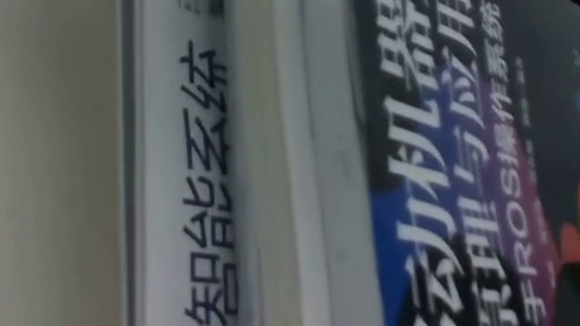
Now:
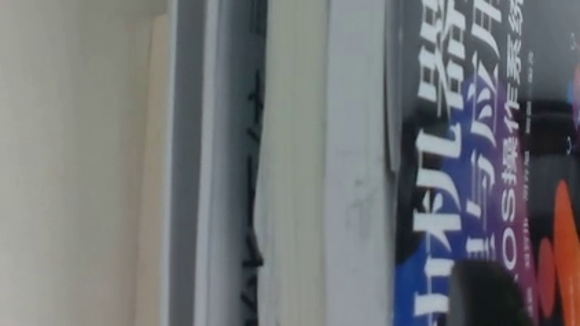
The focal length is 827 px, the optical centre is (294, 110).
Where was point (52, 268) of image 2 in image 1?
[45, 254]
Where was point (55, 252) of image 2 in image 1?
[47, 239]
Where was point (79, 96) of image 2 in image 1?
[71, 106]
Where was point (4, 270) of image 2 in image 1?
out of view
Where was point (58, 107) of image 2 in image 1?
[50, 114]
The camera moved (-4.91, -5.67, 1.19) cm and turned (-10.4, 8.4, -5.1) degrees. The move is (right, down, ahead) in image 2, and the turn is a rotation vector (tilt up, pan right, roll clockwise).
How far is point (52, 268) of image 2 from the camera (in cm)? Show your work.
Same point in image 1: (45, 254)
Lens distortion: small
With the camera's turn undone = (45, 254) rotated by (10.4, -8.4, 5.1) degrees = (-96, 77)
Parallax in y = 77 − 268 = -191 px
Pixels from centre = 77 − 110 = -33 px
Depth = (focal length × move down − pixels from centre × move ahead) / parallax = (827 × (-5.67) − (-33) × 1.19) / (-191) = (-4689.09 − (-39.27)) / (-191) = -4649.82 / (-191) = 24.3 cm
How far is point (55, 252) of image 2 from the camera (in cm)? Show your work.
Same point in image 1: (47, 239)
Lens distortion: small
With the camera's turn undone = (47, 239) rotated by (10.4, -8.4, 5.1) degrees = (-94, 62)
Parallax in y = 62 − 252 = -190 px
Pixels from centre = 62 − 110 = -48 px
Depth = (focal length × move down − pixels from centre × move ahead) / parallax = (827 × (-5.67) − (-48) × 1.19) / (-190) = (-4689.09 − (-57.12)) / (-190) = -4631.97 / (-190) = 24.4 cm
